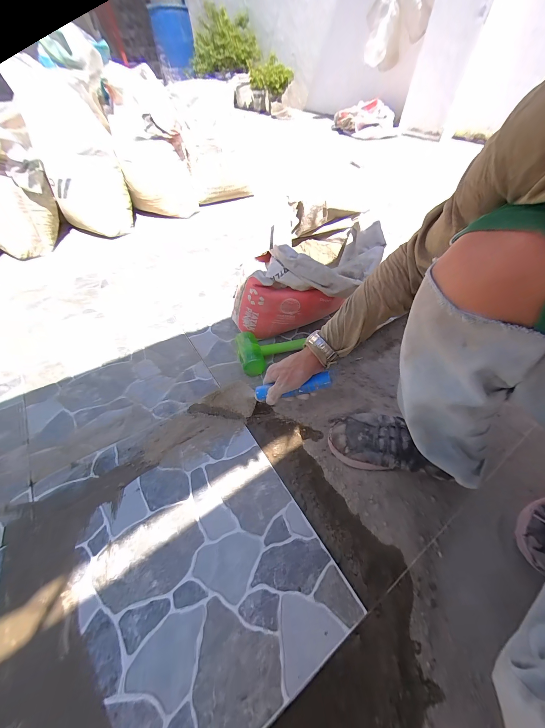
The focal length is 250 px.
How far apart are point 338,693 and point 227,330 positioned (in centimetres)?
72.1

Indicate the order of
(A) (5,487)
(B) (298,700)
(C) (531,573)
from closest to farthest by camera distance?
(B) (298,700)
(C) (531,573)
(A) (5,487)

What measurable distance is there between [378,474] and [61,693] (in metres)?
0.560

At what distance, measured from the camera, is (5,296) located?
0.818 meters

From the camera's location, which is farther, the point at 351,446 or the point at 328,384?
the point at 351,446

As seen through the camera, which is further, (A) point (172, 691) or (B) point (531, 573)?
(B) point (531, 573)

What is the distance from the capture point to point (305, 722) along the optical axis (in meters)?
0.324

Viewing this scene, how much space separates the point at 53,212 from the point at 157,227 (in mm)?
383

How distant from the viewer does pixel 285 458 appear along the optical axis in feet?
1.739

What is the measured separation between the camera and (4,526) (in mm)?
448

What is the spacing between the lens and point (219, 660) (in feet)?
1.155

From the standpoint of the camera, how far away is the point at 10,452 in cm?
52.7

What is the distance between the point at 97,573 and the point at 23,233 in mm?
1151

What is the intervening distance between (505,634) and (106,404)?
32.54 inches

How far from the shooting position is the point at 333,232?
740 millimetres

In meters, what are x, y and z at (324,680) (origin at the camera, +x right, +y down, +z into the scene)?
(0.071, 0.427, 0.343)

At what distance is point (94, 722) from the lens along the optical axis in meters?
0.322

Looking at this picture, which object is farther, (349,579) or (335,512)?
(335,512)

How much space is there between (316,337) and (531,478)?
0.546 meters

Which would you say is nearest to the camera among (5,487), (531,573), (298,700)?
(298,700)

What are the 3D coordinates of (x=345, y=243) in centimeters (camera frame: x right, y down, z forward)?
(21.3, -35.2, 74.4)

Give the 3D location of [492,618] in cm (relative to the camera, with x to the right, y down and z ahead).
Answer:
(33.2, 38.4, 38.2)

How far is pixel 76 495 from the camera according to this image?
48.2 cm
